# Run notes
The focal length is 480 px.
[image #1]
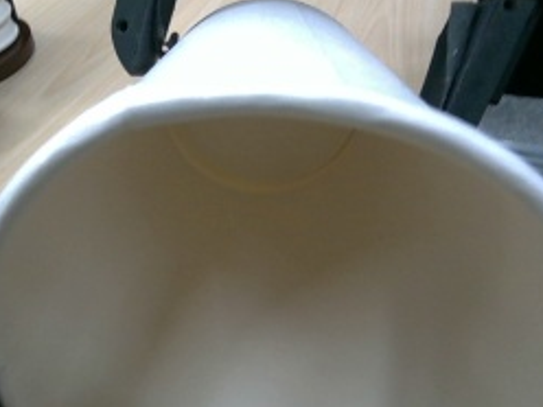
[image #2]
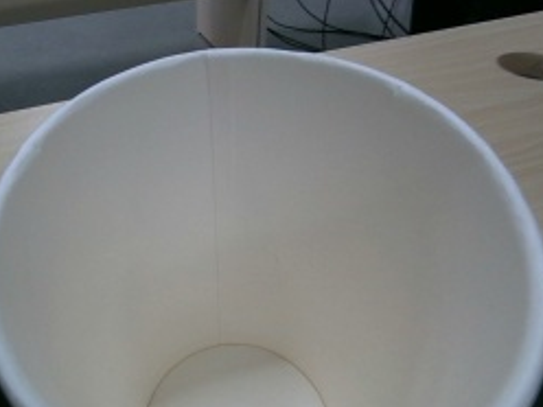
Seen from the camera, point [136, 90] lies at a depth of 90 millimetres.
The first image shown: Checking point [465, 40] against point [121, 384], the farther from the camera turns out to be point [465, 40].
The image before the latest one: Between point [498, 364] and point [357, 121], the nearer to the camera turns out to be point [357, 121].
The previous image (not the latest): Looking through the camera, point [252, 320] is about 104 millimetres away.
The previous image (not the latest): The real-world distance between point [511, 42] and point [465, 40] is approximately 10 millimetres.
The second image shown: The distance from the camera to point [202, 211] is 118 millimetres.
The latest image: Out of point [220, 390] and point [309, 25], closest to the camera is point [220, 390].
